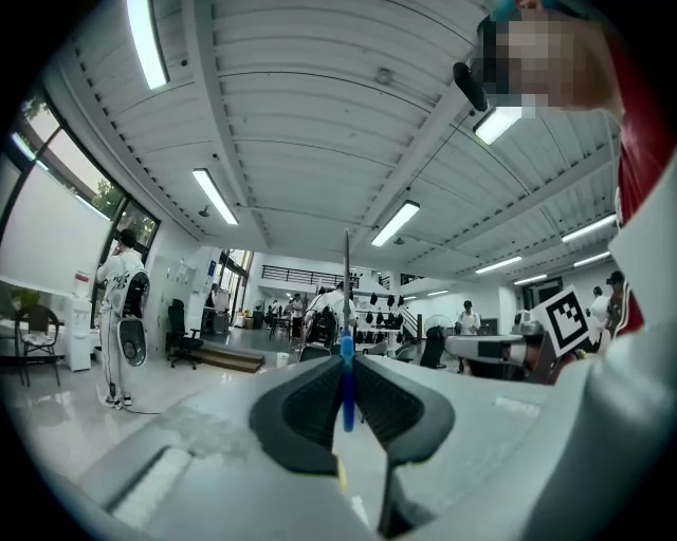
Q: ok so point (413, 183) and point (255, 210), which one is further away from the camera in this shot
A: Point (255, 210)
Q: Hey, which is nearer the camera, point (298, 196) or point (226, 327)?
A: Point (298, 196)
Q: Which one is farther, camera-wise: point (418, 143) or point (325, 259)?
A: Point (325, 259)
